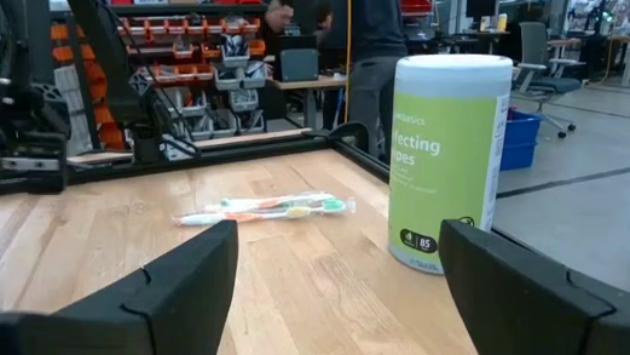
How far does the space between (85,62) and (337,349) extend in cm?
262.2

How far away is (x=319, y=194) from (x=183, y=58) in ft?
6.37

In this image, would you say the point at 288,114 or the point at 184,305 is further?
the point at 288,114

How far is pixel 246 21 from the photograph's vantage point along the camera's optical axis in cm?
219.4

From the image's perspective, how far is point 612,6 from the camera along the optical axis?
4.88m

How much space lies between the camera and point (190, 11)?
6.830ft

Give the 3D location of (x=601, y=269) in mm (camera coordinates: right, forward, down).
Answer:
(1299, 1830, 417)

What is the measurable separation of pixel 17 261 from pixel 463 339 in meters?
0.49

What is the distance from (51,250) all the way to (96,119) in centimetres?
241.5

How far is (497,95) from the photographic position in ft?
1.14

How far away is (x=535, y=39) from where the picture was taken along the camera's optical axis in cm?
358.4

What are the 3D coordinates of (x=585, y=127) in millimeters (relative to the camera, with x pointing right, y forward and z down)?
(2731, 4036, -502)

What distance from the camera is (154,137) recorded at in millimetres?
706

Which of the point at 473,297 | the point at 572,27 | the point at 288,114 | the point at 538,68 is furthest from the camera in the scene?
the point at 572,27

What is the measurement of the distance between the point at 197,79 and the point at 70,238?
6.301 feet

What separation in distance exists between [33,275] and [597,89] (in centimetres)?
638.0

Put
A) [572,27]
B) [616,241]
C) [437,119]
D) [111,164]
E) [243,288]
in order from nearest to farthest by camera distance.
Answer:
[437,119]
[243,288]
[111,164]
[616,241]
[572,27]

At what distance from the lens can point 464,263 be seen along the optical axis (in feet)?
0.31

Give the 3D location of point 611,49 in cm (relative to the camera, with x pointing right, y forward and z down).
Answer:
(373.4, 503.2, -161.9)

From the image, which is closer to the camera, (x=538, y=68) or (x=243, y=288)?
(x=243, y=288)

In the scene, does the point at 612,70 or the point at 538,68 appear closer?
the point at 538,68

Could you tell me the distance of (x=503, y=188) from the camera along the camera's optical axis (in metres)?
2.70

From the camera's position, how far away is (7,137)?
0.35 metres
